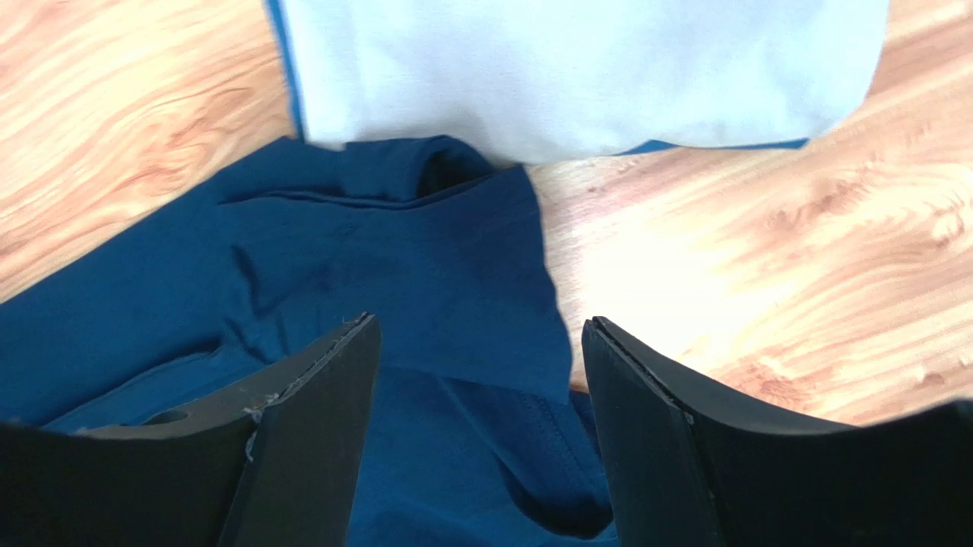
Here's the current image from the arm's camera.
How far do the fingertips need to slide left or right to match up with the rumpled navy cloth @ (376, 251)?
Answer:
5.2 cm to the left.
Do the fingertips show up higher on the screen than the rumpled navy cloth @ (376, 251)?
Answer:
No.
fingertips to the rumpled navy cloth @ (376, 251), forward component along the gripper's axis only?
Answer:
8.4 cm forward.
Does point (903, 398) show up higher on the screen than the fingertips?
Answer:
No.
